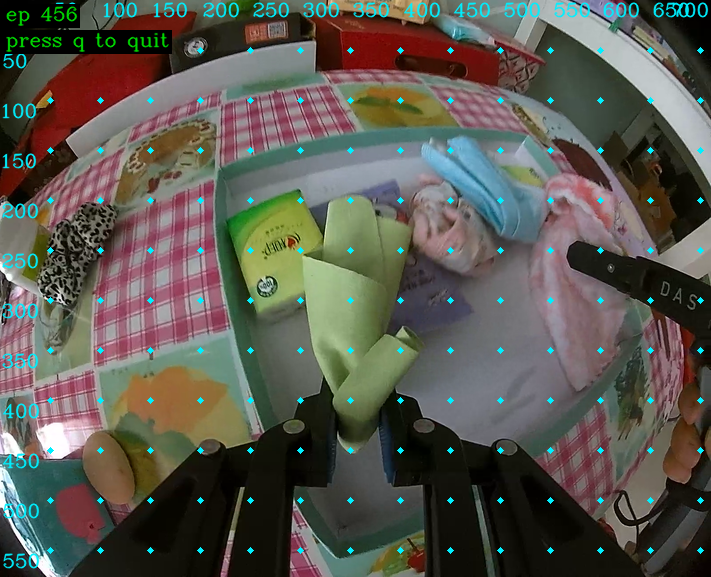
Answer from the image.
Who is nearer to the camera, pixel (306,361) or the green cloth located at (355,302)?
the green cloth located at (355,302)
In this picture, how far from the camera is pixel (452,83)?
roughly 10.4 in
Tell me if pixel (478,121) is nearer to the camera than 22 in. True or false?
true
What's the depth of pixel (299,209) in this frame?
roughly 5.5 in
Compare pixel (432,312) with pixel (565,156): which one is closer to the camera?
pixel (432,312)
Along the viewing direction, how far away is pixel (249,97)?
roughly 8.3 in
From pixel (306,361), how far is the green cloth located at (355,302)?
roughly 2.3 in
